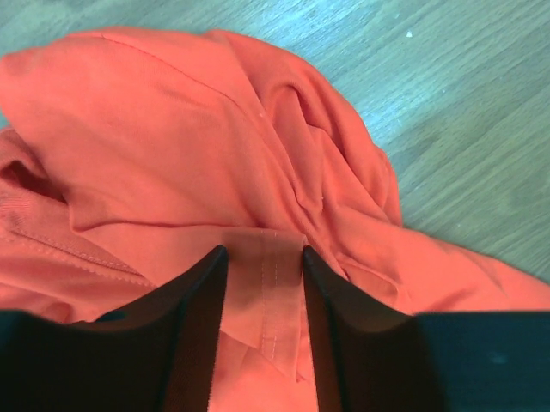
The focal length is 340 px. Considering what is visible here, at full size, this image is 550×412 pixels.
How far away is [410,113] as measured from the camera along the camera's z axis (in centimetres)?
17.3

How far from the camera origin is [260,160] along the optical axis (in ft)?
0.460

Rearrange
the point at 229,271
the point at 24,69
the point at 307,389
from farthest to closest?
the point at 307,389 → the point at 229,271 → the point at 24,69

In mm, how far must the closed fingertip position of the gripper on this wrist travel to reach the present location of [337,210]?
40

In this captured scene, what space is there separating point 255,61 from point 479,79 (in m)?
0.120

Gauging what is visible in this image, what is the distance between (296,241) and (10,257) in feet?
0.406

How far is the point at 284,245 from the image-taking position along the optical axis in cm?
14.8

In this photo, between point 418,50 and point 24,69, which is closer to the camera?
point 24,69

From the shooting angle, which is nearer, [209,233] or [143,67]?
[143,67]

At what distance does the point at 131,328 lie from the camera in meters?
0.059

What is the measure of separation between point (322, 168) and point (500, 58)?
11.3 centimetres

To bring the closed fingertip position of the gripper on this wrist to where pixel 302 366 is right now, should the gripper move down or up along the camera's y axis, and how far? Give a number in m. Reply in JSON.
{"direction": "down", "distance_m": 0.066}

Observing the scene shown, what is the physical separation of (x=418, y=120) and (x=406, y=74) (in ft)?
0.081

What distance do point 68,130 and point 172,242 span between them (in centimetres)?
6.0

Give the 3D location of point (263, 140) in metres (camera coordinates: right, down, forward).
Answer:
(-0.006, -0.029, 0.141)

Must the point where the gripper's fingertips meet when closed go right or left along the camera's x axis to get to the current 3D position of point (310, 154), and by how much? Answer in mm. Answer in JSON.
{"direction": "right", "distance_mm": 21}

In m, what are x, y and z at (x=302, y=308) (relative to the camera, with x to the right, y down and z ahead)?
(0.012, 0.048, 0.165)

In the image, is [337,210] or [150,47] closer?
[150,47]

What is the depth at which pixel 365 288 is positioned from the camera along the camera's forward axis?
167 millimetres

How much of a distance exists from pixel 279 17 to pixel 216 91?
0.050 meters

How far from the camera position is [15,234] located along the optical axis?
0.138 meters

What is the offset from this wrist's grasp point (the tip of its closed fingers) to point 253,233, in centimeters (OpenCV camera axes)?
(-0.4, -0.9, -0.3)

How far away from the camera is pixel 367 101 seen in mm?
167

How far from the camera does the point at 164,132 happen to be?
0.434ft

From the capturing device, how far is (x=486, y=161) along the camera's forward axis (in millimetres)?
191

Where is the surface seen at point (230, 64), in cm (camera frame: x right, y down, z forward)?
(-1.8, -5.6, 13.0)

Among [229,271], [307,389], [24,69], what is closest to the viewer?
[24,69]
